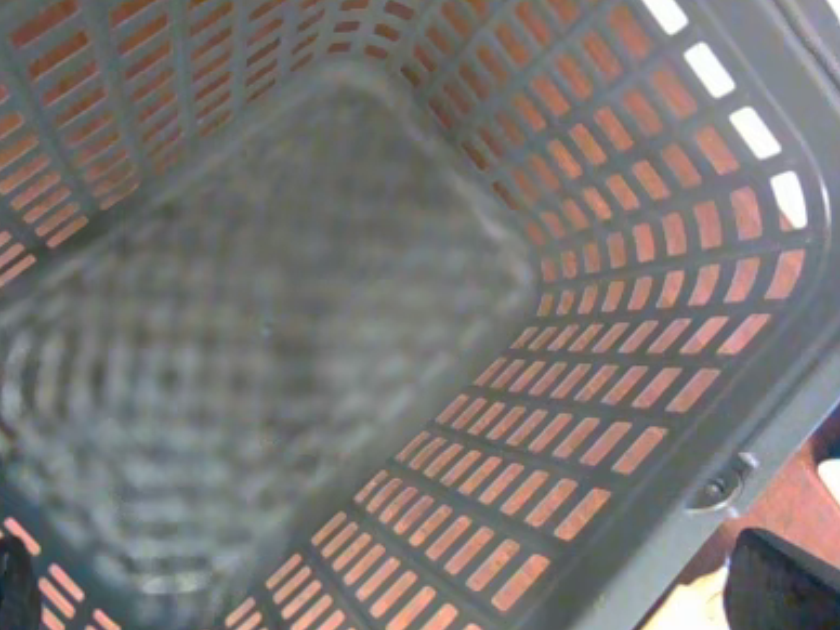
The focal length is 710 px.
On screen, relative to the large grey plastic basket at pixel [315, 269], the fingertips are lower.
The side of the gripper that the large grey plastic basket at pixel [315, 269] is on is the left.
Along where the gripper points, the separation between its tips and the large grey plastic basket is 36.3 cm.
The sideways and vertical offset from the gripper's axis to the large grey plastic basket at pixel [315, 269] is 4.9 cm to the left and 10.0 cm down.
